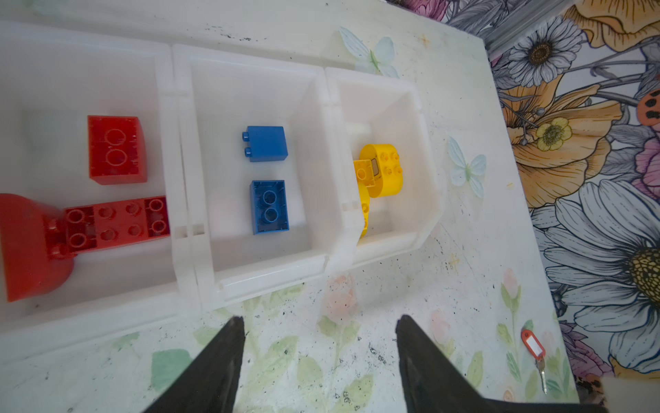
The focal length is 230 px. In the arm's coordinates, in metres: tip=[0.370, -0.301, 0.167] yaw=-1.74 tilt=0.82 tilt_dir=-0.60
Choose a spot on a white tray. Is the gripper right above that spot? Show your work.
White tray: pixel (272, 282)
Where the gripper would land: (262, 297)
Gap right in the picture ≈ 0.006 m
Gap up in the picture ≈ 0.012 m
Picture right, in the arm's axes = (cos(yaw), sin(yaw)) = (cos(-1.74), sin(-1.74)) = (-0.168, -0.986)
Picture up, in the arm's axes = (-sin(yaw), cos(yaw)) = (0.986, -0.168)
Move = gap right × picture right + gap up × picture up = 0.006 × (-0.168, -0.986) + 0.012 × (0.986, -0.168) = (0.011, -0.008) m
Target = tip + move = (0.370, -0.301) + (0.011, -0.008) = (0.381, -0.309) m
Distance to move = √(0.011² + (-0.008)²) = 0.014 m
Lined up (within 0.02 m)? 0.014 < 0.02, so yes
